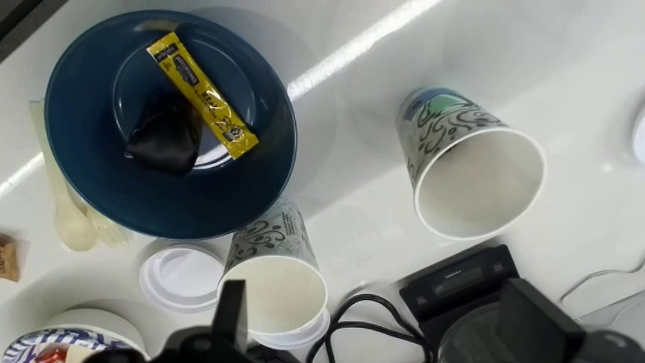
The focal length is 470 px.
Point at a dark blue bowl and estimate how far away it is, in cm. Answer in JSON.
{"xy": [194, 206], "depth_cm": 39.7}
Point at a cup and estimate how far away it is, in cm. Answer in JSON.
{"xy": [477, 169], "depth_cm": 36.1}
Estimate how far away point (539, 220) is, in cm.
48.4
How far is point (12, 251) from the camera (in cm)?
46.0
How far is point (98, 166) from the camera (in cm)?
36.9
